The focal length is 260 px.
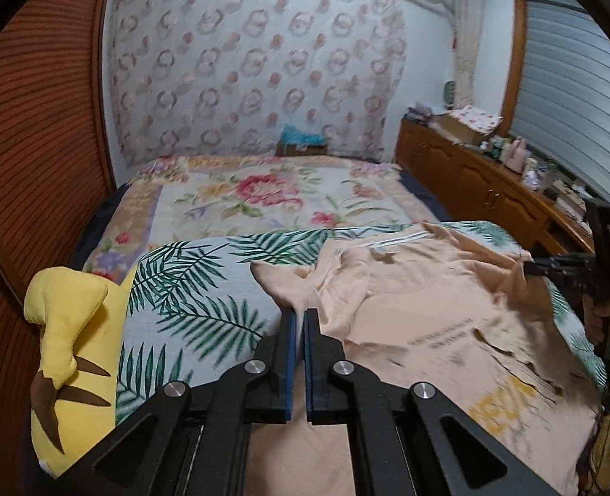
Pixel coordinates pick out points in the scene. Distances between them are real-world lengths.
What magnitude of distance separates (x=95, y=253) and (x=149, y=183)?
1.637ft

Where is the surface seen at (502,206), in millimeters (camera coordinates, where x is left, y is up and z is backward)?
(-1150, 247, -1182)

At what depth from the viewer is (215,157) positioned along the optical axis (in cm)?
120.1

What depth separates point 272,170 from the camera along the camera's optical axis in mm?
1183

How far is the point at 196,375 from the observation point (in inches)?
7.40

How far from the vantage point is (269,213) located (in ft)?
2.876

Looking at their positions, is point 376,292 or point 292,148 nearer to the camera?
point 376,292

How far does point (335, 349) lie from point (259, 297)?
184mm

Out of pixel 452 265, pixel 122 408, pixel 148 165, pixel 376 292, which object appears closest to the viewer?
pixel 122 408

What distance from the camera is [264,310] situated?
252 millimetres

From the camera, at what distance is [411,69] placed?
1702 mm

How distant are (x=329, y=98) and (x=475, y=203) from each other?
51.44 inches

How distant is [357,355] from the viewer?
0.212 metres

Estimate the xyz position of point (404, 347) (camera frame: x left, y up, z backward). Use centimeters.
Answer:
(-9.7, -9.6, -22.7)

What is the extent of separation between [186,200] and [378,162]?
1.713 m

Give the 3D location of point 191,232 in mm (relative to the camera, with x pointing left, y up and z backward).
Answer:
(337, 49, -727)

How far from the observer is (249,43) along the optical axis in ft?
4.530

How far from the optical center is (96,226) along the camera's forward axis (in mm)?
643

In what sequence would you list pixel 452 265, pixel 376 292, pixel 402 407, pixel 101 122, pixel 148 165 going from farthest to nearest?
1. pixel 148 165
2. pixel 101 122
3. pixel 452 265
4. pixel 376 292
5. pixel 402 407

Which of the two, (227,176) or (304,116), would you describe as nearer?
(227,176)

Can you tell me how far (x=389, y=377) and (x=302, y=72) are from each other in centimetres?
200.1

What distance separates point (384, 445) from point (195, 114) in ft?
6.703

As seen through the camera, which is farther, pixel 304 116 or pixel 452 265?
pixel 304 116
